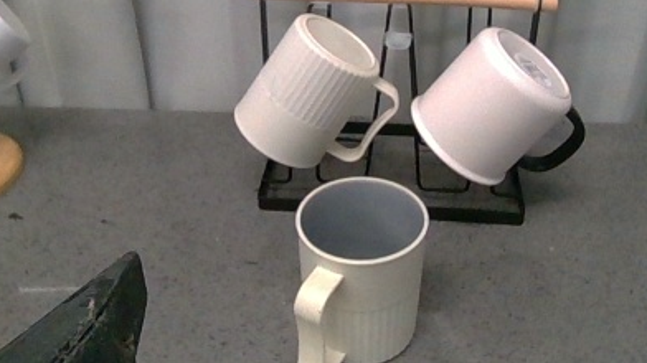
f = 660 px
To point right at the cup, I need to shift 0.0 centimeters left and 19.4 centimeters down.
The remaining forward travel before the fingers are even with the cup is 20.8 centimeters.
